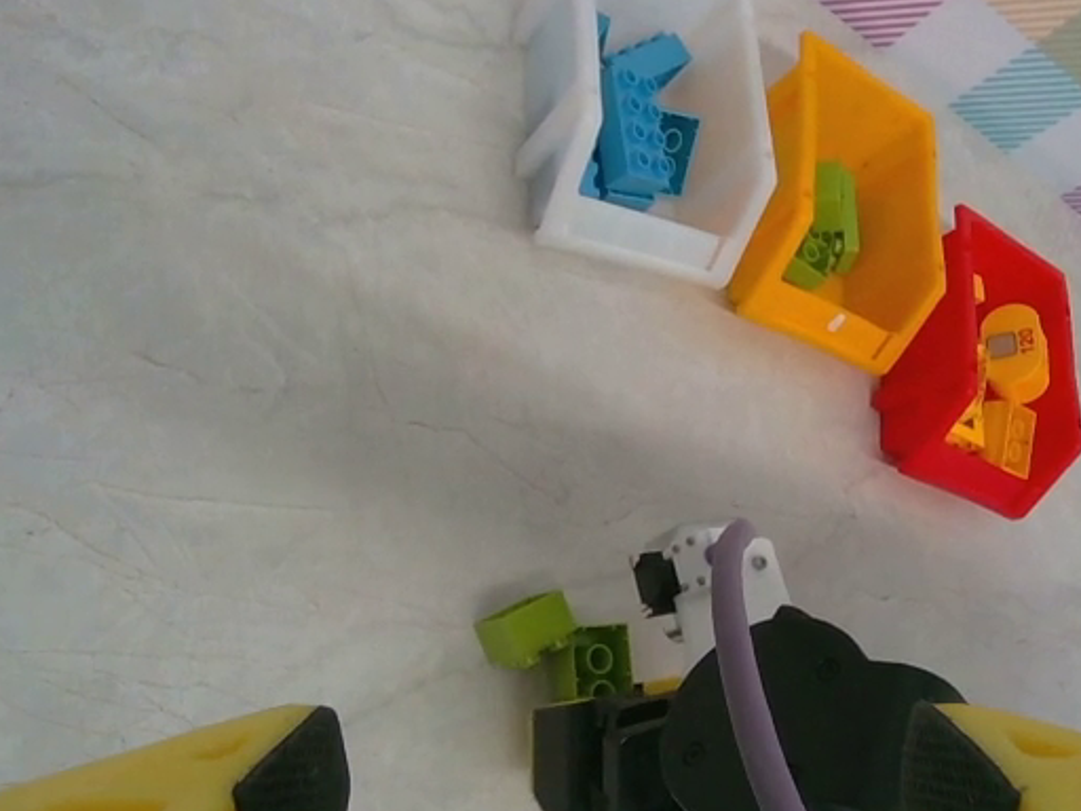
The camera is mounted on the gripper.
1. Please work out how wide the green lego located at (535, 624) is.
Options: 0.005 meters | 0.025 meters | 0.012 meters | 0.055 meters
0.025 meters
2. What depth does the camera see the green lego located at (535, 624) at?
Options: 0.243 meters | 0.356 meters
0.356 meters
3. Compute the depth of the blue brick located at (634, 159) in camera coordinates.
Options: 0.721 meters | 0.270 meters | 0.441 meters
0.441 meters
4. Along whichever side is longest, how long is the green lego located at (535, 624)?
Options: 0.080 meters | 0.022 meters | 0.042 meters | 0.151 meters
0.042 meters
